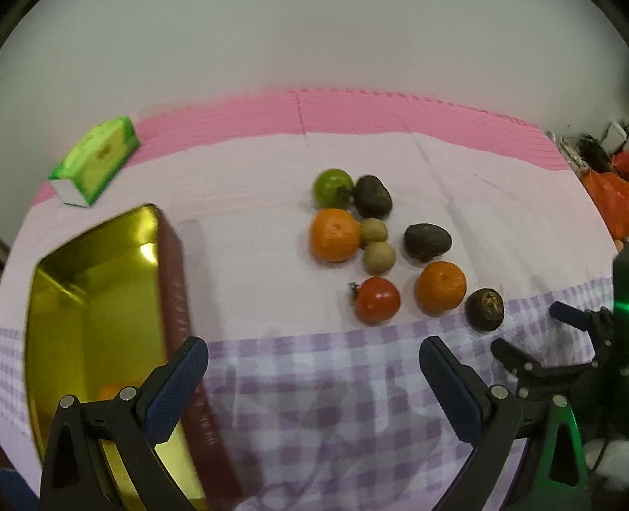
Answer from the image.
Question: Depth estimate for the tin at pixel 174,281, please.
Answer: 16.5 cm.

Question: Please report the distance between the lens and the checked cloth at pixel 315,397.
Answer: 15.2 cm.

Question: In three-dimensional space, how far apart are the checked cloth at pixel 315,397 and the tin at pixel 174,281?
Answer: 12.9 cm.

